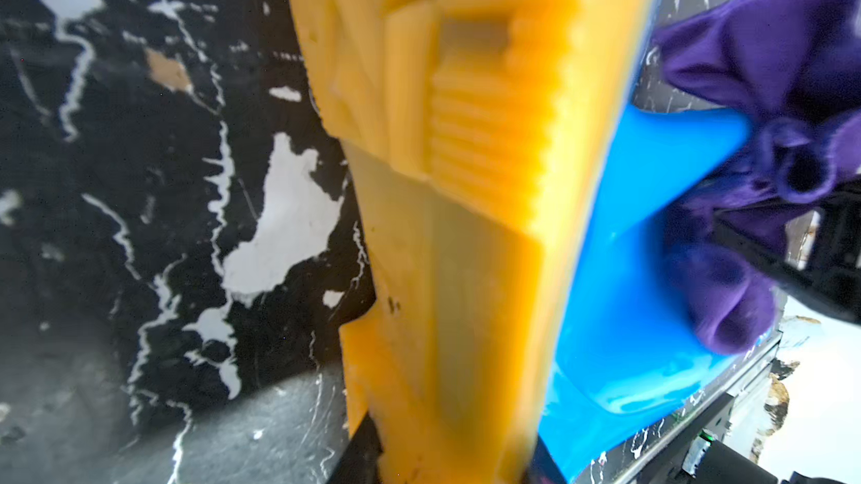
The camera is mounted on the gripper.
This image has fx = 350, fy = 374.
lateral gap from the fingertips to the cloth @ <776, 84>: right by 12.6 cm
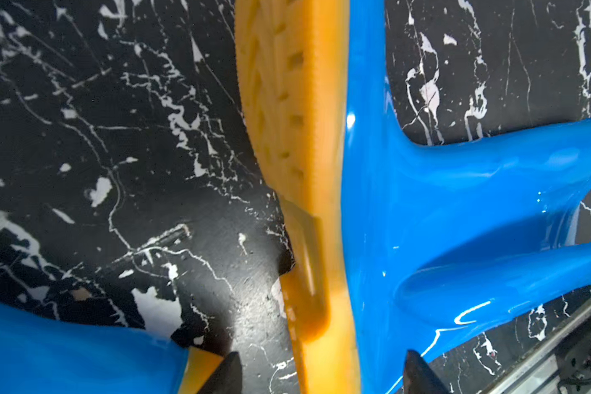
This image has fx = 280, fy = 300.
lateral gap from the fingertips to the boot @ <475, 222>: right by 11.4 cm
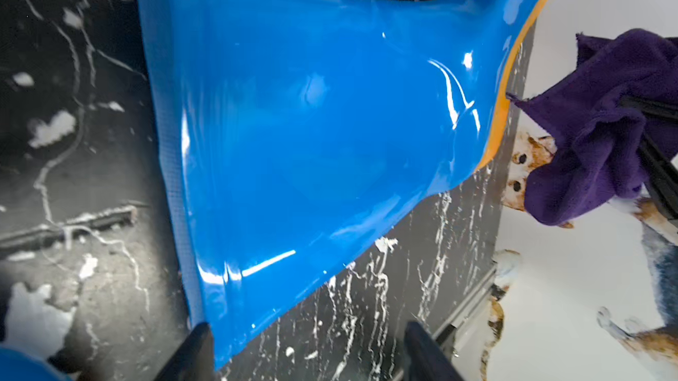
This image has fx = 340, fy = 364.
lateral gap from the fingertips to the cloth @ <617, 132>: right by 21.3 cm
